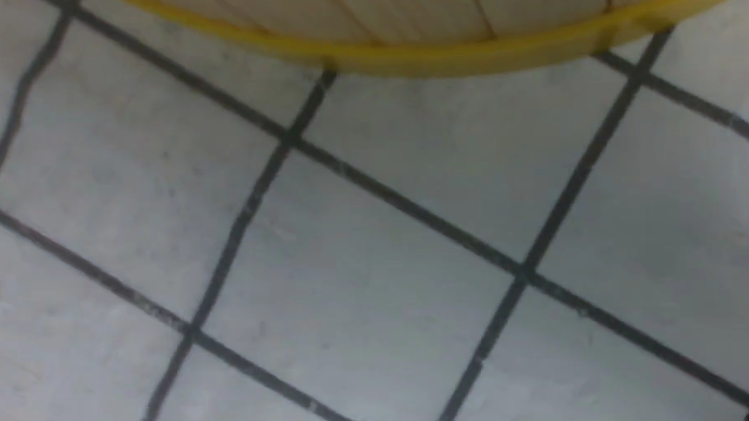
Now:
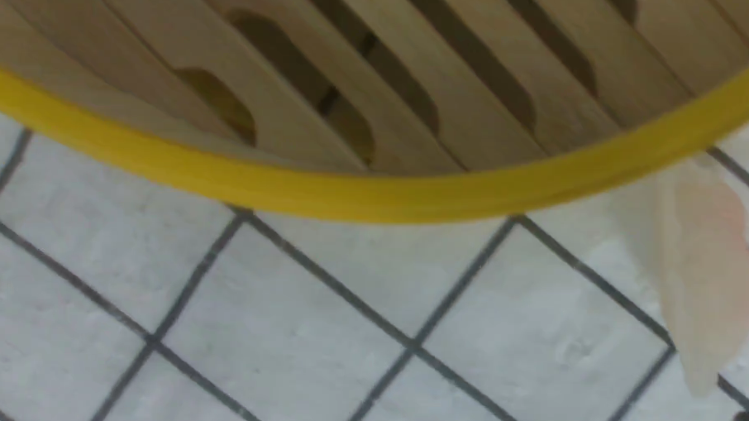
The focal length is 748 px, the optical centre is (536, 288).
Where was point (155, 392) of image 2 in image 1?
[203, 399]
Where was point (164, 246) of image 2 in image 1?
[193, 204]
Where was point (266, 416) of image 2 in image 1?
[346, 406]
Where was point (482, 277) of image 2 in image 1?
[601, 166]
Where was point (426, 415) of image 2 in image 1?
[558, 369]
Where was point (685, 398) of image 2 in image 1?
out of view
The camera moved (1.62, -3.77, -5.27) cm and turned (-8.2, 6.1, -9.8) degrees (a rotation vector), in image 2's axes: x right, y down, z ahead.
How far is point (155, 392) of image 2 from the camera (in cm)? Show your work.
Same point in image 1: (203, 399)
Lens distortion: small
Corrected for the turn = (203, 399) rotated by (8.2, -6.1, 9.8) degrees = (99, 227)
Shift in y = 227 - 392 = -165 px
Pixels from centre = 227 - 288 = -61 px
Depth = (focal length * move down - pixels from centre * move ahead) / shift = (748 * (-3.77) - (-61) * (-5.27)) / (-165) = (-2819.96 - 321.47) / (-165) = -3141.43 / (-165) = 19.0 cm
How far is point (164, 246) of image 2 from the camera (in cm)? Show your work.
Same point in image 1: (193, 204)
Lens distortion: small
Corrected for the turn = (193, 204) rotated by (8.2, -6.1, 9.8) degrees = (109, 15)
Shift in y = 15 - 246 = -231 px
Pixels from centre = 15 - 288 = -273 px
Depth = (focal length * move down - pixels from centre * move ahead) / shift = (748 * (-3.77) - (-273) * (-5.27)) / (-231) = (-2819.96 - 1438.71) / (-231) = -4258.67 / (-231) = 18.4 cm
